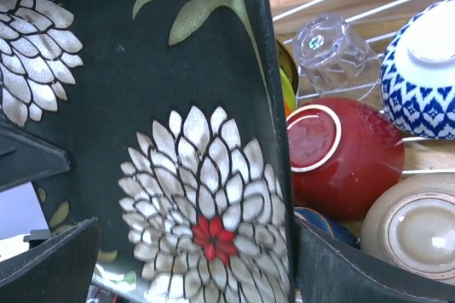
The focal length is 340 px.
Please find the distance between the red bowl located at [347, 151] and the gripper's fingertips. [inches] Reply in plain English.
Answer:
About 6.3 in.
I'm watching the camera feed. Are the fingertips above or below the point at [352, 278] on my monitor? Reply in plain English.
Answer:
In the picture, the fingertips are above the point at [352, 278].
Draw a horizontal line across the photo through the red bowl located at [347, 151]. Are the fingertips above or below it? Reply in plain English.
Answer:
In the photo, the fingertips are below the red bowl located at [347, 151].
